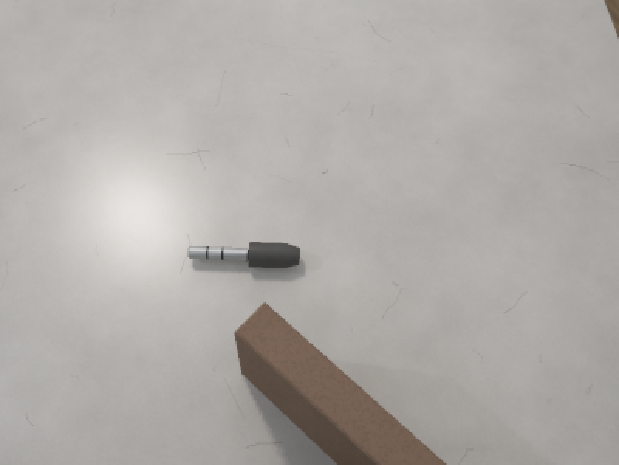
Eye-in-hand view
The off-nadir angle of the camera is 27 deg.
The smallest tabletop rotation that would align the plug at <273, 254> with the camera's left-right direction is 0 deg.
